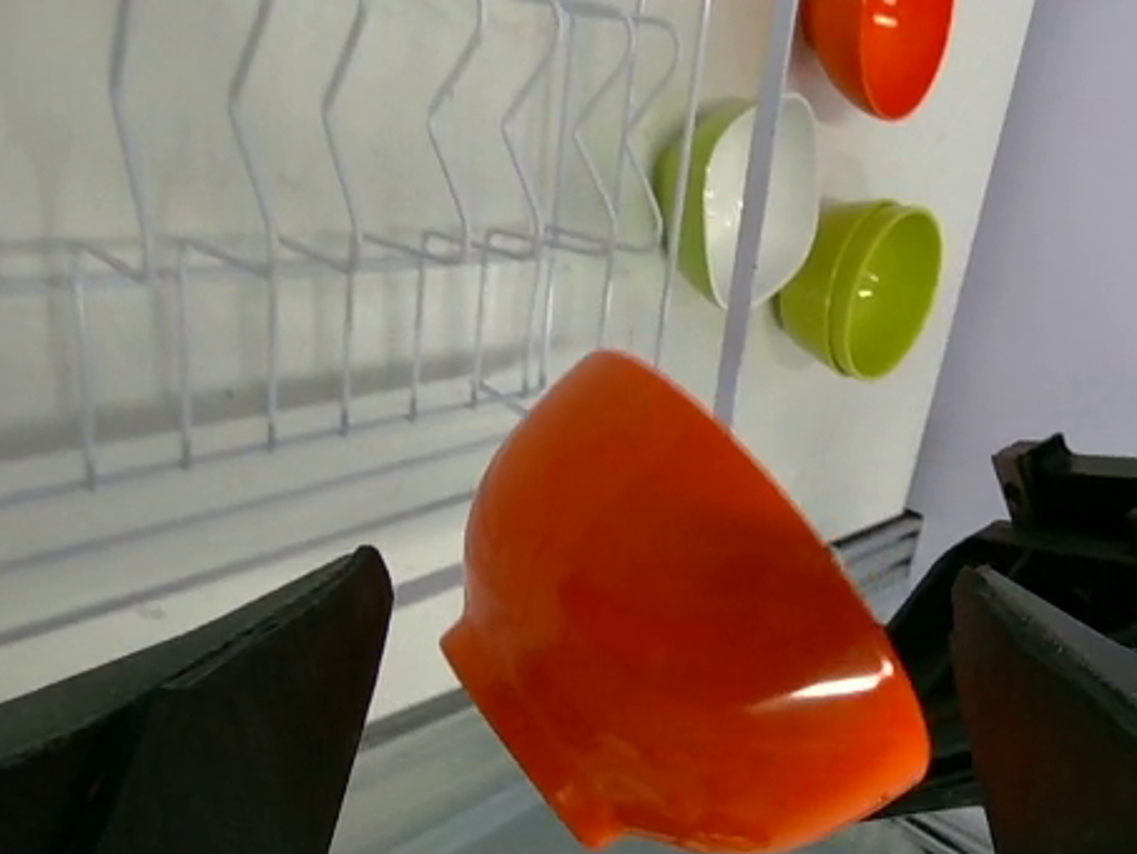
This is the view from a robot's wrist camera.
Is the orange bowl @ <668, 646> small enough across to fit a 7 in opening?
yes
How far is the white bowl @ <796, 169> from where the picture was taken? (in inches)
Looking through the camera, the white bowl @ <796, 169> is about 21.0 in away.
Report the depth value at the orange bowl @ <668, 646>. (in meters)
The depth of the orange bowl @ <668, 646> is 0.159 m.
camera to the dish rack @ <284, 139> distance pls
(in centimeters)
From the lens, the dish rack @ <284, 139> is about 33.3 cm away.
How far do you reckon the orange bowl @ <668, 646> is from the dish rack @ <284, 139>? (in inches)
The direct distance between the orange bowl @ <668, 646> and the dish rack @ <284, 139> works out to 10.3 in.
